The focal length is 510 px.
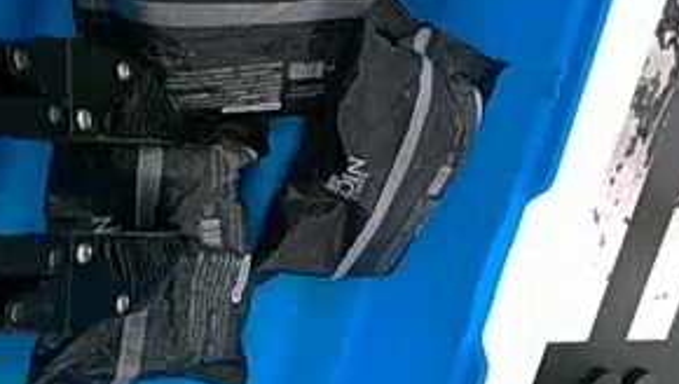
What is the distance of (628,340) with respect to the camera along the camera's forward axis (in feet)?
7.289

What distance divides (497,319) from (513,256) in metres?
0.049

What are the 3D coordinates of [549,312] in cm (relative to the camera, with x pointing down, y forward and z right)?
(9.9, 41.5, 17.3)

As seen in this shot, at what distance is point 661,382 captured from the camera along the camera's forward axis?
8.362ft

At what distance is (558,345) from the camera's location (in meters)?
1.916

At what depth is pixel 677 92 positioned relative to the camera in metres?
1.892

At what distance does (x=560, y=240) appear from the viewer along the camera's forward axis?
39.3cm

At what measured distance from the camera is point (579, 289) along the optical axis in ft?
6.195

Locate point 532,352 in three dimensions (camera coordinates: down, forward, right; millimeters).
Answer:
(133, 417, 160)

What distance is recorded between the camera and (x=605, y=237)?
6.183 ft

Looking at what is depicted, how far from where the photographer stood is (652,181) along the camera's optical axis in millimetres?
1961

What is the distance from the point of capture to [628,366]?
7.523 ft

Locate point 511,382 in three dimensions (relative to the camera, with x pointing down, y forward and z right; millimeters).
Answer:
(154, 408, 139)
